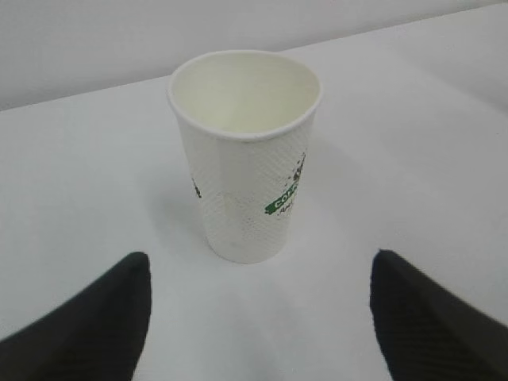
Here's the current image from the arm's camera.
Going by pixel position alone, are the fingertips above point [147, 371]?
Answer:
Yes.
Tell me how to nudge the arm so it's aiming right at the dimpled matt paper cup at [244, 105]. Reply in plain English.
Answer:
Needs 1.0 cm left and 2.9 cm up to point at the dimpled matt paper cup at [244, 105].
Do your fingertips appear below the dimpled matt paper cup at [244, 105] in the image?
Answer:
Yes.
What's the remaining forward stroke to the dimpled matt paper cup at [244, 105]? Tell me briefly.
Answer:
It's 15.6 cm.
